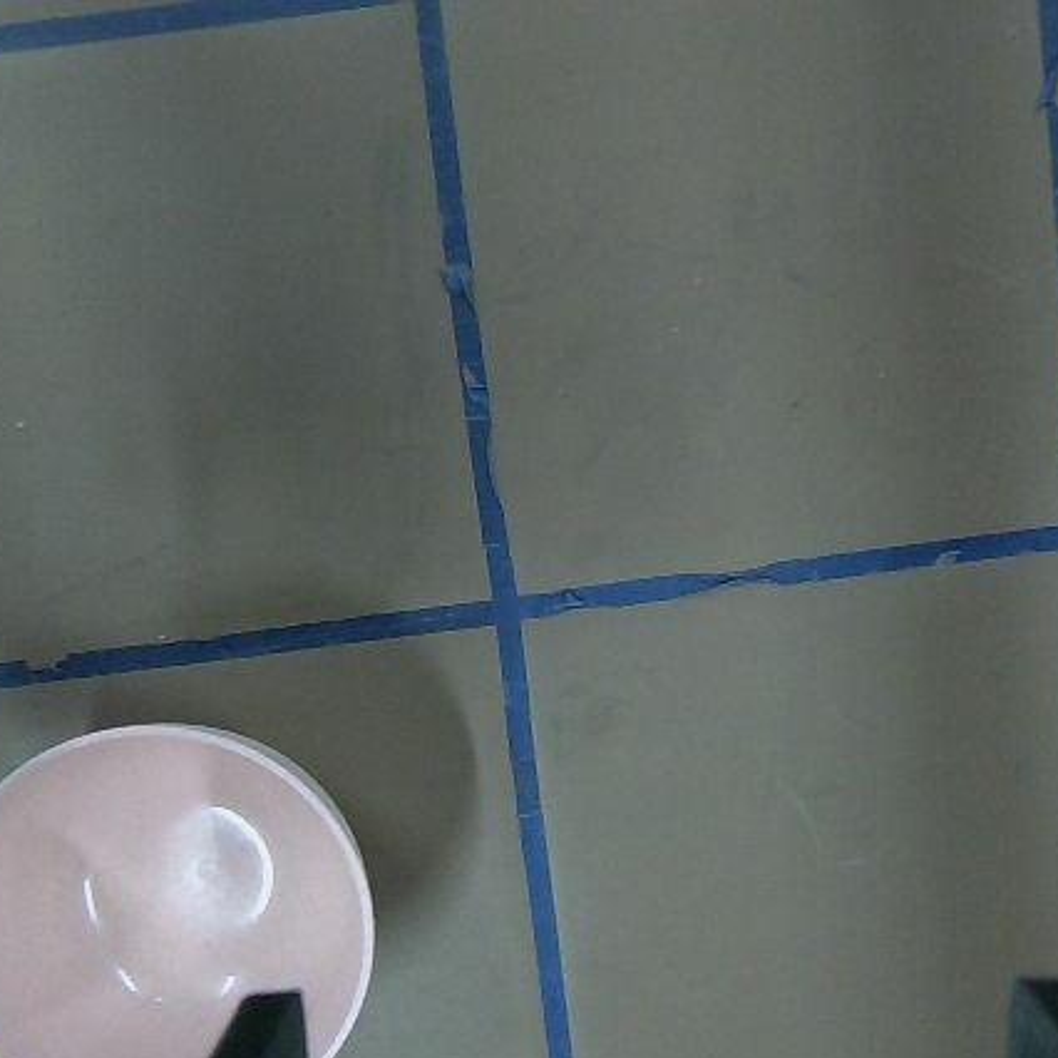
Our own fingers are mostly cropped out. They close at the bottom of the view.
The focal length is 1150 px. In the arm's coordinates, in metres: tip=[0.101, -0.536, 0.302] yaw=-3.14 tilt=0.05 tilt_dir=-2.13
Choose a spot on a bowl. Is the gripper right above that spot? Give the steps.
Bowl: at (152, 875)
Going straight down, the gripper lands at: (577, 703)
Offset right in the picture ≈ -0.171 m
Offset up in the picture ≈ -0.067 m
Picture right, in the arm's axes = (cos(yaw), sin(yaw)) = (cos(-3.14), sin(-3.14)) = (-1.000, -0.002)
Picture up, in the arm's axes = (-sin(yaw), cos(yaw)) = (0.002, -1.000)
Move = offset right × picture right + offset up × picture up = -0.171 × (-1.000, -0.002) + (-0.067) × (0.002, -1.000) = (0.171, 0.067) m
New position = tip + move = (0.101, -0.536) + (0.171, 0.067) = (0.272, -0.469) m
Distance to move = √(0.171² + 0.067²) = 0.184 m
Lined up (within 0.02 m)? 0.184 ≥ 0.02, so no
